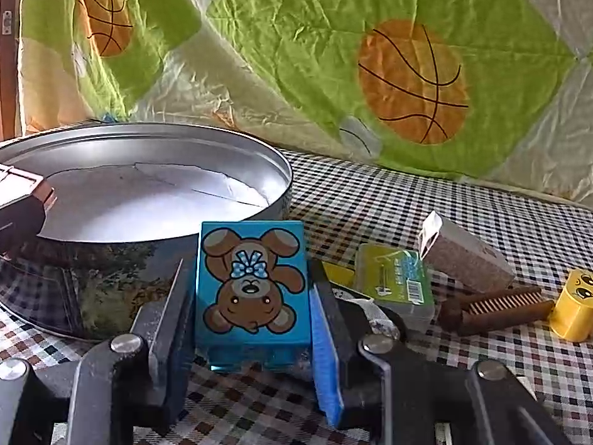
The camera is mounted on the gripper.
I'm about to grab the blue bear box. How wide is it? Give it in centimeters. Number only.
3.0
In this picture, how far from the camera is the brown comb? Give it in centimeters. Number only.
20.8
